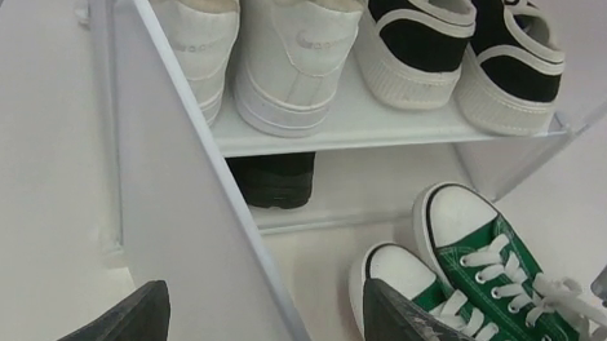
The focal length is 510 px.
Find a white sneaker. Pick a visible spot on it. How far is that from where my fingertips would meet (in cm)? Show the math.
Where the fingertips would meet: pixel (262, 289), depth ~ 14.9 cm
White sneaker: pixel (302, 14), depth ~ 29.3 cm
Ahead = object depth - fingertip depth = 29.3 - 14.9 = 14.4 cm
Right of the fingertips ~ 2.1 cm
Down from the fingertips ~ -14.1 cm
Total distance = sqrt(ahead**2 + right**2 + down**2) = sqrt(14.4**2 + 2.1**2 + (-14.1)**2) = 20.3 cm
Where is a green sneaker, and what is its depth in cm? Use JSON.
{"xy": [472, 247], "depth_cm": 44.8}
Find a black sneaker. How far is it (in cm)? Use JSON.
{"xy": [420, 17], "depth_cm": 37.6}
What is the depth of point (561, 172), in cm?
65.2
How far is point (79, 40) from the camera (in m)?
0.57
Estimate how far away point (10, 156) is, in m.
0.49
